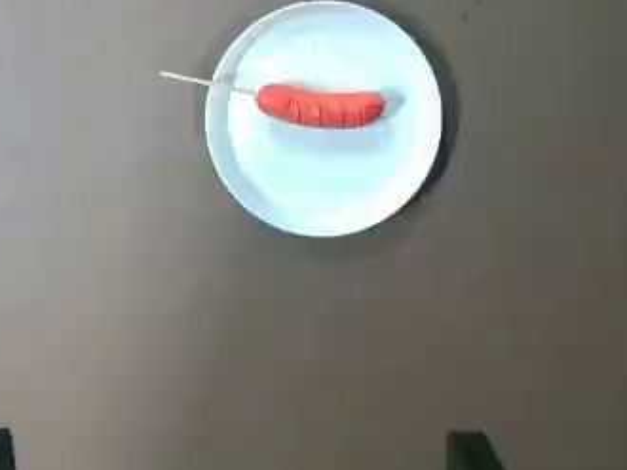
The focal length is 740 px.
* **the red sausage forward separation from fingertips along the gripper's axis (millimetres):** 415
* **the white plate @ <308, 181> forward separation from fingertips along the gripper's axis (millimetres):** 445
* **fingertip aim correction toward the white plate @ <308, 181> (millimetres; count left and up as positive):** (-33, 2)
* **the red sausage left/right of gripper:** right
